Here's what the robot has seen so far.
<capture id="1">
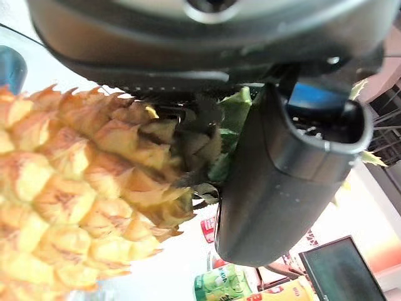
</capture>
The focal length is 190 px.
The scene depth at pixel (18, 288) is 2.8 inches.
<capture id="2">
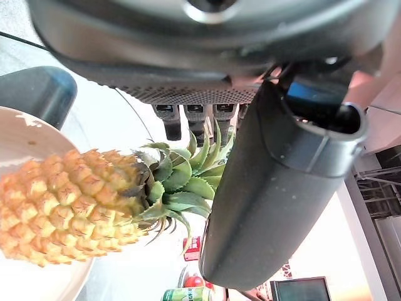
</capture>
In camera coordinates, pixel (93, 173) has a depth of 5.6 inches.
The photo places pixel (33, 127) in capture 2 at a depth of 7.0 inches.
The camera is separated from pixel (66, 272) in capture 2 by 7.7 inches.
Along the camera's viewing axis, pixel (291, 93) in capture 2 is 2.1 inches out.
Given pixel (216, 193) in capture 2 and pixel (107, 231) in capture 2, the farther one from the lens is pixel (107, 231) in capture 2.
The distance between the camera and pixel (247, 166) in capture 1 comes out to 2.5 inches.
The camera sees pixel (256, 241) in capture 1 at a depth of 2.9 inches.
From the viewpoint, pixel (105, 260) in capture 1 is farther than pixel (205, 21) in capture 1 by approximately 1.6 inches.
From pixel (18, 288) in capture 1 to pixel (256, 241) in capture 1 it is 3.6 inches.
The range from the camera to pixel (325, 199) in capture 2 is 2.2 inches.
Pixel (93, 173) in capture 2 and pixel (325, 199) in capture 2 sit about 5.8 inches from each other.
